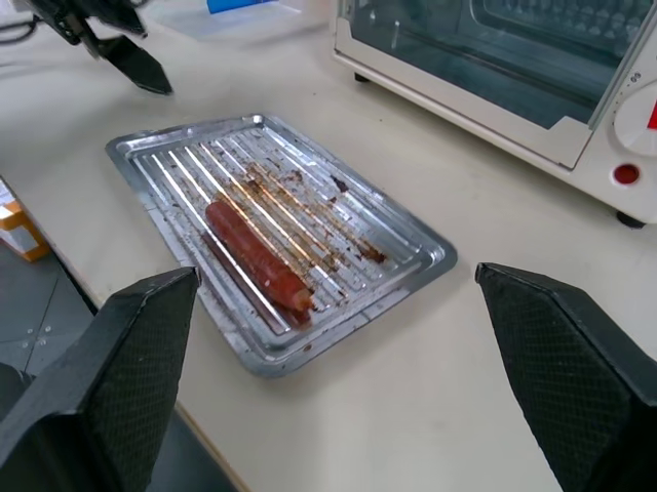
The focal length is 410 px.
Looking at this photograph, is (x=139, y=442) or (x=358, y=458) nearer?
(x=139, y=442)

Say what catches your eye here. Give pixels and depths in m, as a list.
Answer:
- reddish sausage [257, 256]: 0.242 m

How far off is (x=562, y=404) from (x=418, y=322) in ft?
0.554

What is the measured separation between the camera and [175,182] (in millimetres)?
306

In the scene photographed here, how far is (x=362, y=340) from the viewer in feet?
0.748

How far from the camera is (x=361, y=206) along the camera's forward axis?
0.297 meters

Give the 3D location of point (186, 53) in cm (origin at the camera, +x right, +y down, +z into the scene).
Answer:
(-16.6, -23.3, 48.8)

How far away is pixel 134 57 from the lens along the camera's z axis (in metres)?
0.387

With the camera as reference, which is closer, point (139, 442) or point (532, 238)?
point (139, 442)

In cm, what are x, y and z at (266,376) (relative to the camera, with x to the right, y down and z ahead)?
(-2.8, 6.4, 19.8)

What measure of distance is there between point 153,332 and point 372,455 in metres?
0.144

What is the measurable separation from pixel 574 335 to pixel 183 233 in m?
0.241

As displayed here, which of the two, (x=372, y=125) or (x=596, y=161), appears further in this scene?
(x=372, y=125)

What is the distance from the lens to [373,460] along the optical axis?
0.181 m

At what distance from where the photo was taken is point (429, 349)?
0.730ft

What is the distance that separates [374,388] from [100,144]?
29.6cm

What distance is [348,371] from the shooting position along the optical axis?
0.698 ft

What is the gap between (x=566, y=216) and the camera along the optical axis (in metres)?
0.314
